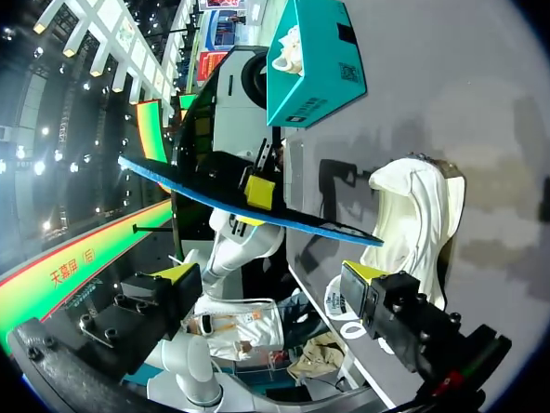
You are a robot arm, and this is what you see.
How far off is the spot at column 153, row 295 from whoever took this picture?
6.2 cm
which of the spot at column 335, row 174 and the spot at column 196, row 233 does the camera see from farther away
the spot at column 196, row 233
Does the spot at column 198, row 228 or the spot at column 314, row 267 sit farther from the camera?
the spot at column 198, row 228
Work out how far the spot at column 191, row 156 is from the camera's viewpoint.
242.2 cm
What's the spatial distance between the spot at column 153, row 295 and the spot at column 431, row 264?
24.0 cm
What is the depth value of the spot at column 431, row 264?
15.7 cm
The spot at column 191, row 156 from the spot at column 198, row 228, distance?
99.5 cm
